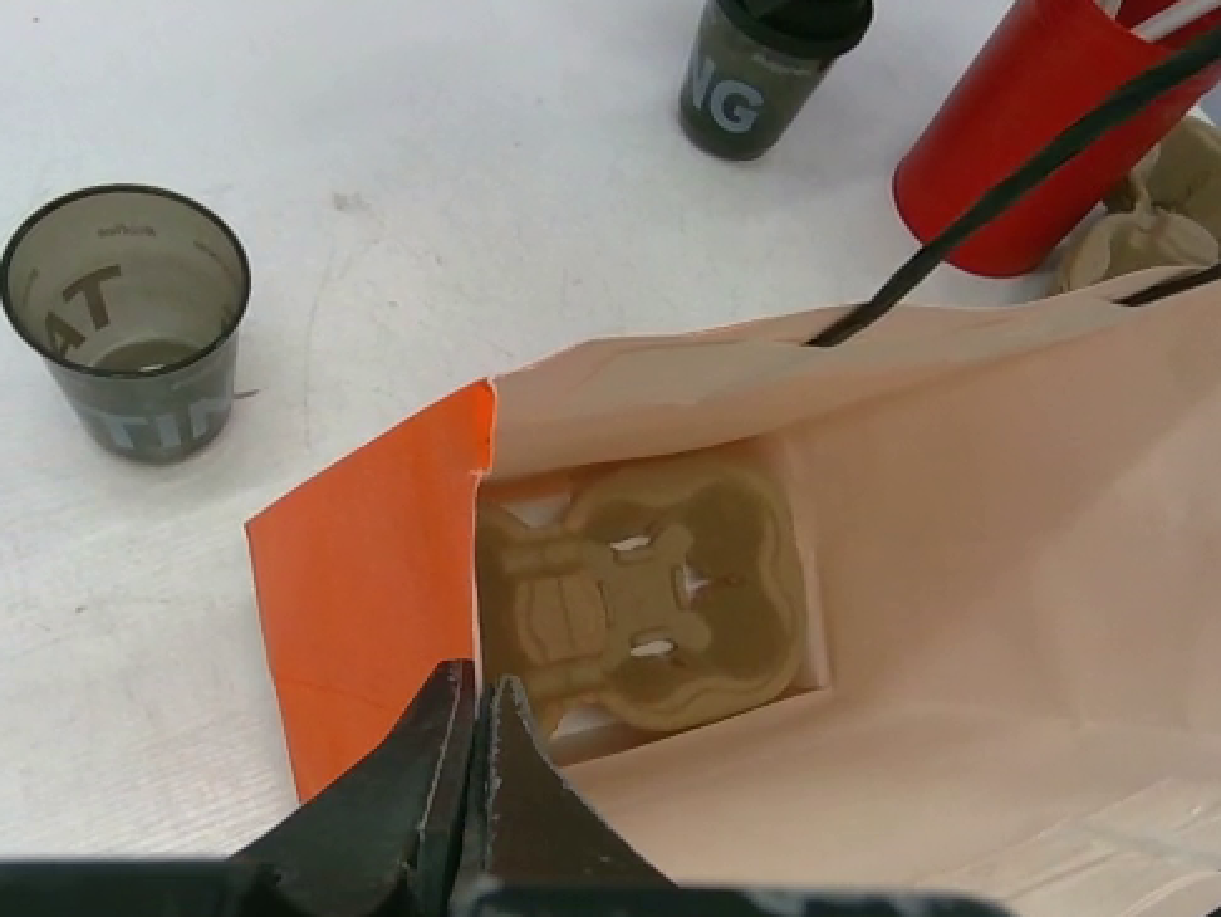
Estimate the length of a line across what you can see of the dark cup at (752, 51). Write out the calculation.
True span: about 7.0 cm
Edges: (698, 39), (828, 69)
Span in the image = sqrt((828 - 698)^2 + (69 - 39)^2) = 133 px
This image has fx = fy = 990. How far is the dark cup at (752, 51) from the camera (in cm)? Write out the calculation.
Distance from the camera = focal length * true span / span in the image = 990 * 7.0 / 133 = 52.1 cm
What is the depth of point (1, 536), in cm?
40.9
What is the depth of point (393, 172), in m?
0.53
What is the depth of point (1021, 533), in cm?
31.9
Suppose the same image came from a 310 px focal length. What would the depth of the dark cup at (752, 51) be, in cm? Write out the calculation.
Distance from the camera = focal length * true span / span in the image = 310 * 7.0 / 133 = 16.3 cm
